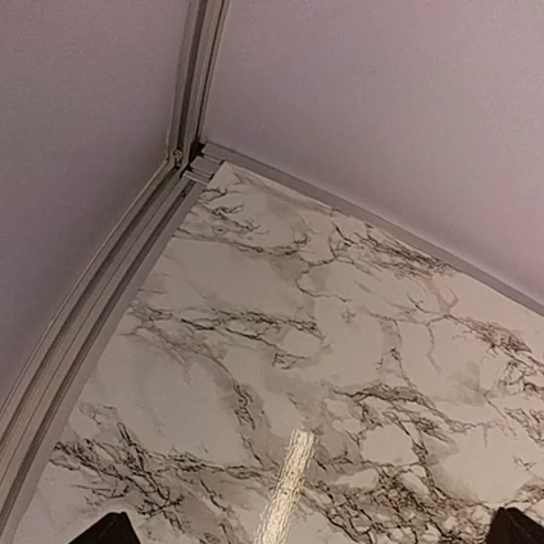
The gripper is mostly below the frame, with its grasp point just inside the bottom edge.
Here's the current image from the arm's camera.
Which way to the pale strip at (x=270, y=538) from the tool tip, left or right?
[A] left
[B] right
A

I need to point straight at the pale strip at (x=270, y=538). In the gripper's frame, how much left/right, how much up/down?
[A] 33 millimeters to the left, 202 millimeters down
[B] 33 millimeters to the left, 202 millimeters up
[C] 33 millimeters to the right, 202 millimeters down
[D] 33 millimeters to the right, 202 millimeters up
A

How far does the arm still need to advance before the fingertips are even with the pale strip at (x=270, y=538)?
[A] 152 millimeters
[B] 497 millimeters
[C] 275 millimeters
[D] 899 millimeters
A

